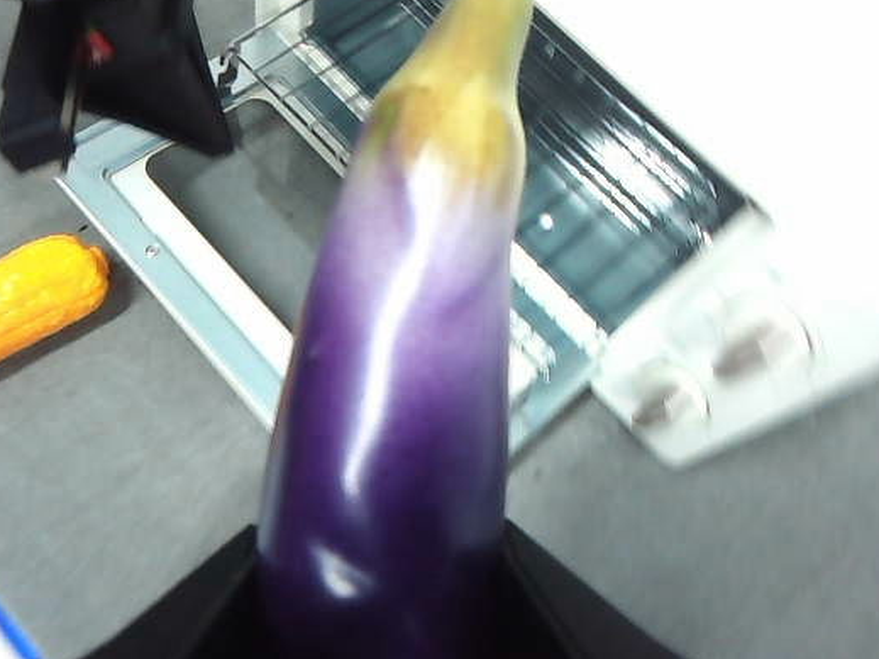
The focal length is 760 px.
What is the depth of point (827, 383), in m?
0.304
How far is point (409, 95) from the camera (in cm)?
9.4
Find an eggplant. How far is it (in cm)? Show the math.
Location: (403, 402)
Edge pixels: (291, 368), (506, 378)
Size in pixels = sqrt((506 - 291)^2 + (378 - 368)^2) = 215 px
True size ≈ 2.7 cm
Distance = focal length * true size / size in pixels = 760 * 2.7 / 215 = 9.5 cm
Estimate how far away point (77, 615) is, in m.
0.378
